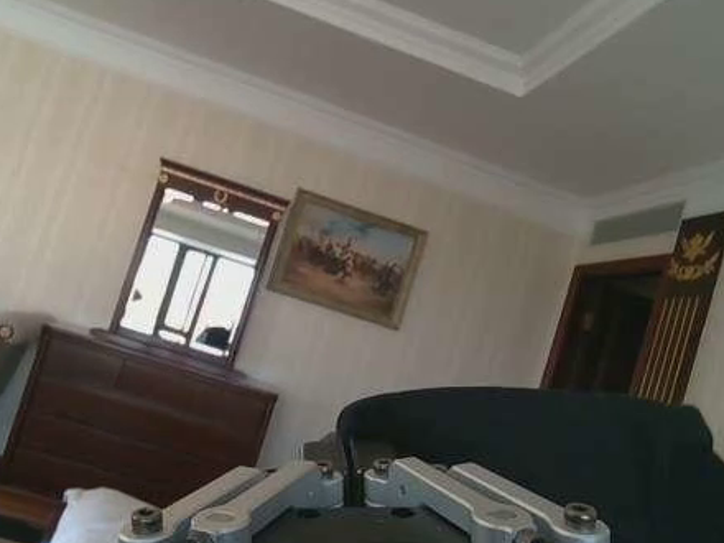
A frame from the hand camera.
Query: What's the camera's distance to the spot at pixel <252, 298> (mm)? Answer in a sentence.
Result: In this image, the depth of the spot at pixel <252, 298> is roughly 3576 millimetres.
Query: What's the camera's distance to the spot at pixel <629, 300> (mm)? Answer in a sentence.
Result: In this image, the depth of the spot at pixel <629, 300> is roughly 3590 millimetres.
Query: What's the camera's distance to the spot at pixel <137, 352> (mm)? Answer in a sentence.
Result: In this image, the depth of the spot at pixel <137, 352> is roughly 3014 millimetres.
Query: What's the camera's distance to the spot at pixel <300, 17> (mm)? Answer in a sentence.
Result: In this image, the depth of the spot at pixel <300, 17> is roughly 2833 millimetres.
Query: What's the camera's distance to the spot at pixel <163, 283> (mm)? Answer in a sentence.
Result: In this image, the depth of the spot at pixel <163, 283> is roughly 3475 millimetres.
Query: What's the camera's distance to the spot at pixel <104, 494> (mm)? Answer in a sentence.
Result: In this image, the depth of the spot at pixel <104, 494> is roughly 1625 millimetres.
